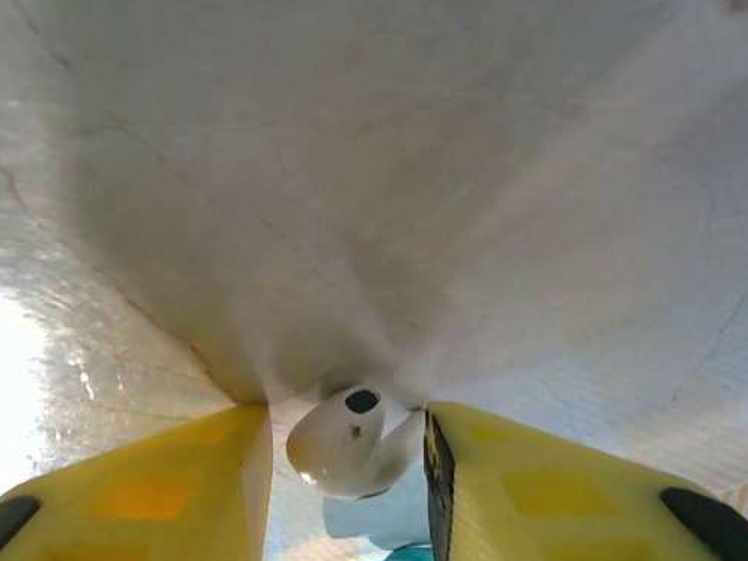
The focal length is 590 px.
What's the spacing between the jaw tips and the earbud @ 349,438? Distance is 0.006 m.
